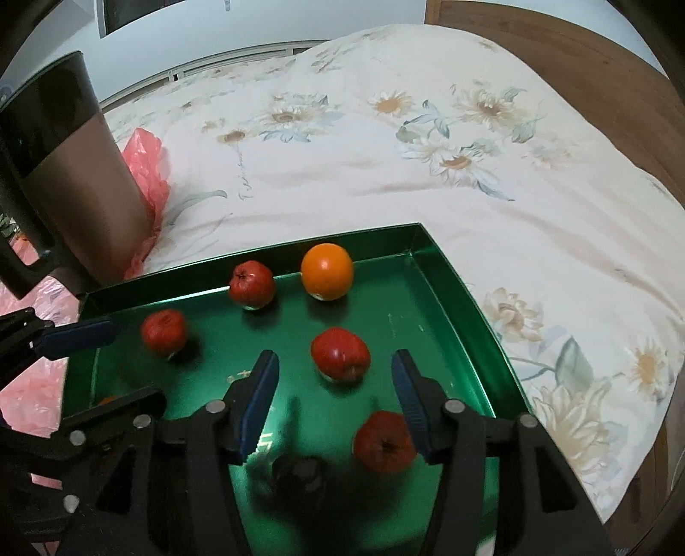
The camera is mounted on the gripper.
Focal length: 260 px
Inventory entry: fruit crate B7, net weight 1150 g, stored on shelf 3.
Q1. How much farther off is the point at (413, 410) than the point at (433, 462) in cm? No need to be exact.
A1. approximately 2 cm

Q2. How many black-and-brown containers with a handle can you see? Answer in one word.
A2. One

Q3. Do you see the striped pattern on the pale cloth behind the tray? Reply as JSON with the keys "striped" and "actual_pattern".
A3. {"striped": false, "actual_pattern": "floral"}

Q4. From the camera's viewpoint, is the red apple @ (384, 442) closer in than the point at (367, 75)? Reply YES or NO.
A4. YES

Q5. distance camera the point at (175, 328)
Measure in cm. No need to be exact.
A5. approximately 14 cm

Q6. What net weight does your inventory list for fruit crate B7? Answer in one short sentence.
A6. Crate B7 has a net weight of 1150 g.

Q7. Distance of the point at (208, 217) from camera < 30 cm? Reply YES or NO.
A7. YES

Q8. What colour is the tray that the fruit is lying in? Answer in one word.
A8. Green

